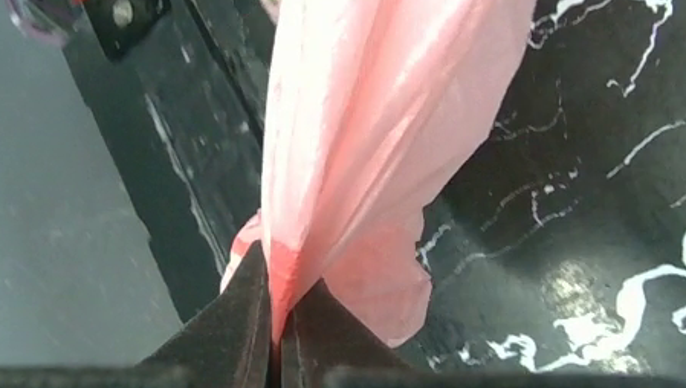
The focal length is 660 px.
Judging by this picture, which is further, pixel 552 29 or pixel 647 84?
pixel 552 29

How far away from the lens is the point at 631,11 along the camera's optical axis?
318 mm

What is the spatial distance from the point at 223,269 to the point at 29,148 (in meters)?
0.239

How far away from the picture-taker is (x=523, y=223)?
1.127 ft

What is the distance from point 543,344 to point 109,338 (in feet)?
1.051

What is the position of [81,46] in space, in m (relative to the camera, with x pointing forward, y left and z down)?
(0.514, 0.212, -0.119)

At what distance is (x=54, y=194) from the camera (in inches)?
20.90

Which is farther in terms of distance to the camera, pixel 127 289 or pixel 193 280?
pixel 127 289

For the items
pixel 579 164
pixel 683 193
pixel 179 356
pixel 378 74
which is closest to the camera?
pixel 179 356

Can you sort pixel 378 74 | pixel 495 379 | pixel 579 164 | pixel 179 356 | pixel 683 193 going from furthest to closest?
1. pixel 579 164
2. pixel 683 193
3. pixel 378 74
4. pixel 179 356
5. pixel 495 379

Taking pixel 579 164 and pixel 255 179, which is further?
pixel 255 179

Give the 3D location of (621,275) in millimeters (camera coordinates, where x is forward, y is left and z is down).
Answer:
(322, -129, 38)

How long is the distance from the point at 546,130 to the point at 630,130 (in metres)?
0.038

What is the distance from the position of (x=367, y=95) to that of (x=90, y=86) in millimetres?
454

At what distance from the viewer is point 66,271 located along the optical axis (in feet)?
1.714

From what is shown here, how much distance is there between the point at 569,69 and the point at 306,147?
26.1cm

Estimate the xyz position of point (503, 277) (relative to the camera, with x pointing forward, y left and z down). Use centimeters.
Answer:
(34.9, -8.1, 4.2)

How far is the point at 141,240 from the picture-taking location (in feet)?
1.570

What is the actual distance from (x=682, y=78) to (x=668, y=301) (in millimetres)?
101

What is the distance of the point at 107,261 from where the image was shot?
0.497 meters

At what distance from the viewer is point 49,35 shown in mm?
535

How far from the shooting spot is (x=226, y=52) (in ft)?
1.456

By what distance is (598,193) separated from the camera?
12.85 inches
